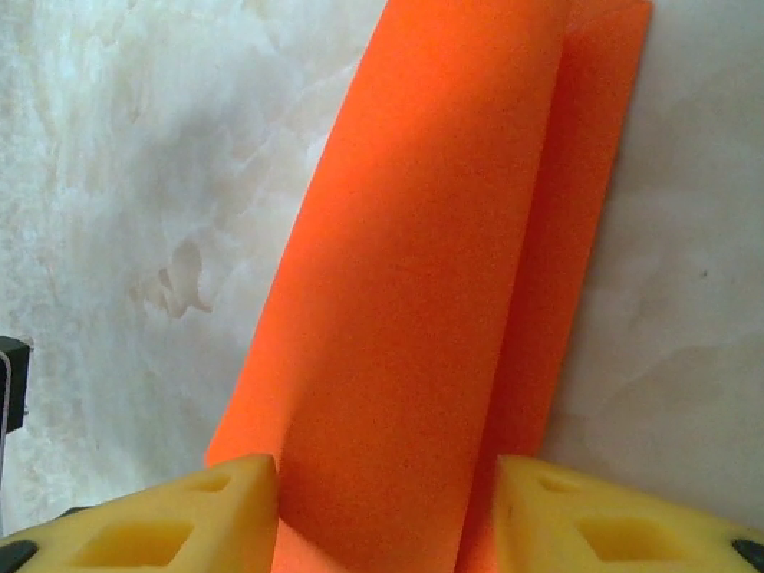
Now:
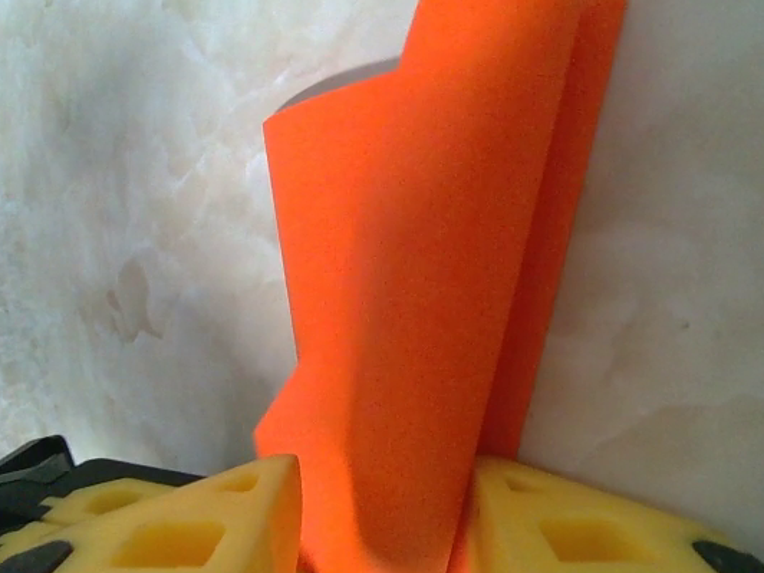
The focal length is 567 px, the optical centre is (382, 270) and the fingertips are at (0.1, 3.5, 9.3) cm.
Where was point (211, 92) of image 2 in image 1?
[281, 82]
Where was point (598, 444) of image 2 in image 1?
[622, 386]
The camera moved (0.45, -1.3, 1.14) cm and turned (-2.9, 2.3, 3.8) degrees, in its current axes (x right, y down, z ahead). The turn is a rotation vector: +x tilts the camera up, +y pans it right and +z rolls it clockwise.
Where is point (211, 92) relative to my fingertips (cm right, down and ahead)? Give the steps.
Match in image 1: (281, 82)
Lens distortion: small
Without the rotation = (281, 82) rotated by (2.9, -2.3, -3.8) degrees = (242, 56)
Parallax in y = 56 - 92 = -36 px
Pixels from centre = 56 - 270 = -214 px
Depth = (focal length * move down - pixels from centre * move ahead) / parallax = (567 * (-1.3) - (-214) * 1.14) / (-36) = (-737.1 - (-243.96)) / (-36) = -493.14 / (-36) = 13.7 cm
Right of the camera = (x - centre x) * depth / focal length = (211 - 382) * 13.7 / 567 = -4.1 cm
Down from the camera = (y - centre y) * depth / focal length = (92 - 270) * 13.7 / 567 = -4.3 cm
From the fingertips = (right, down, depth) - fingertips = (-4.1, -4.3, 13.7) - (0.1, 3.5, 9.3) = (-4.2, -7.8, 4.4) cm
Between the fingers? no
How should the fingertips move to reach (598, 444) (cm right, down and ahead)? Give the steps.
Match in image 1: (622, 386)
Lens distortion: small
Without the rotation = (622, 386) rotated by (2.9, -2.3, -3.8) degrees = (600, 340)
Parallax in y = 340 - 444 = -104 px
Pixels from centre = 340 - 270 = 70 px
Depth = (focal length * move down - pixels from centre * move ahead) / parallax = (567 * (-1.3) - 70 * 1.14) / (-104) = (-737.1 - 79.8) / (-104) = -816.9 / (-104) = 7.9 cm
Right of the camera = (x - centre x) * depth / focal length = (598 - 382) * 7.9 / 567 = 3.0 cm
Down from the camera = (y - centre y) * depth / focal length = (444 - 270) * 7.9 / 567 = 2.4 cm
From the fingertips = (right, down, depth) - fingertips = (3.0, 2.4, 7.9) - (0.1, 3.5, 9.3) = (2.9, -1.1, -1.4) cm
Between the fingers? maybe
